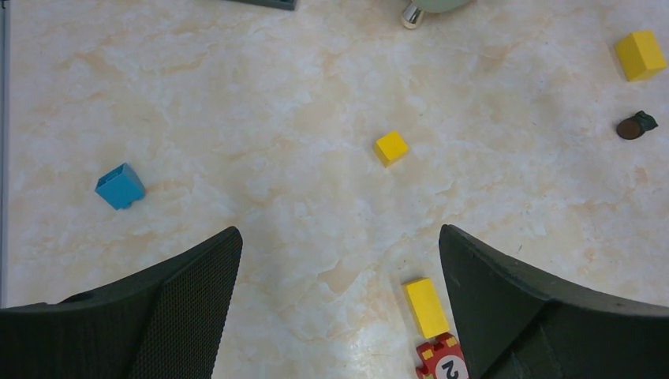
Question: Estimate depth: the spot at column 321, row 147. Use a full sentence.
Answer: The distance from the camera to the spot at column 321, row 147 is 0.376 m.

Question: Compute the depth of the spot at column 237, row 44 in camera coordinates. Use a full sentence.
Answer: From the viewpoint of this photo, the spot at column 237, row 44 is 0.407 m away.

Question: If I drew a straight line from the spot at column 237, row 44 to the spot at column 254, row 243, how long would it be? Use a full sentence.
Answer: The distance of the spot at column 237, row 44 from the spot at column 254, row 243 is about 0.239 m.

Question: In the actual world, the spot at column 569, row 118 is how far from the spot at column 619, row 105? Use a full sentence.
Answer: Measured point to point, the spot at column 569, row 118 and the spot at column 619, row 105 are 0.064 m apart.

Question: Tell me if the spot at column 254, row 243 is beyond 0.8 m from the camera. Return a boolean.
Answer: False

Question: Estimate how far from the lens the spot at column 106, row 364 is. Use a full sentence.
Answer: Looking through the camera, the spot at column 106, row 364 is about 0.063 m away.

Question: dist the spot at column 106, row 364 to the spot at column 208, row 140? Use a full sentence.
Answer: Going straight from the spot at column 106, row 364 to the spot at column 208, row 140 covers 0.341 m.

